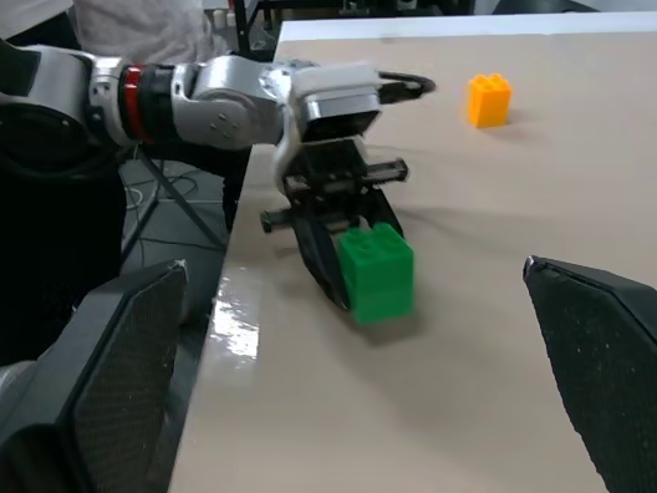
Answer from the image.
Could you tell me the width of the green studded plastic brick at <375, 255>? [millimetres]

37 mm.

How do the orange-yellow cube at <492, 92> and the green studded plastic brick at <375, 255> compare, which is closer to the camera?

The green studded plastic brick.

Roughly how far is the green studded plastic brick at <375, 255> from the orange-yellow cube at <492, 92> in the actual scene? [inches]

10.7 in.

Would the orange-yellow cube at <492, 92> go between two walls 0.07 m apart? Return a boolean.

True

